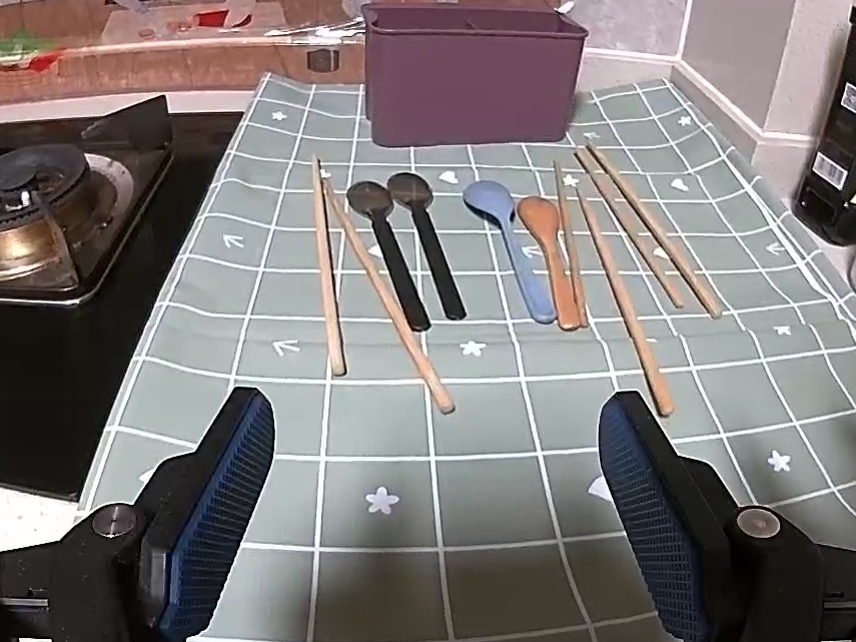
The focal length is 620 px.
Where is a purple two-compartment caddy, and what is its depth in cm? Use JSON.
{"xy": [451, 75], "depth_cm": 50.3}
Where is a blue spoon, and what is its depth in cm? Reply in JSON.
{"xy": [490, 197], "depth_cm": 46.3}
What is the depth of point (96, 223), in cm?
40.2
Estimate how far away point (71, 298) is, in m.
0.338
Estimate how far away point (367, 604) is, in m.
0.210
